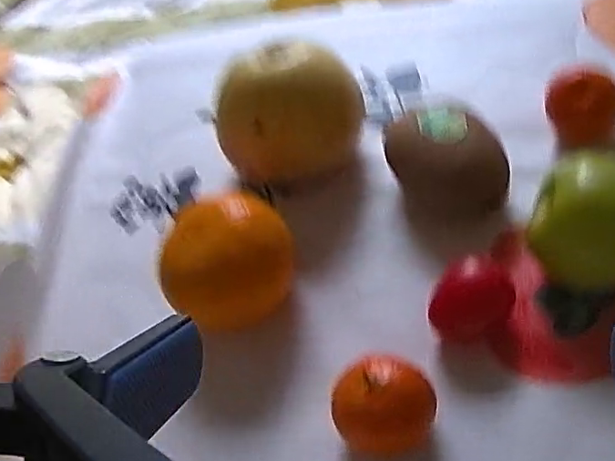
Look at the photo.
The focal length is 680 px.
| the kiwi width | 4.7 cm |
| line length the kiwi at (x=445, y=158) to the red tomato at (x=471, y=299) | 6.6 cm |
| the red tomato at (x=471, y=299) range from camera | 25.2 cm |
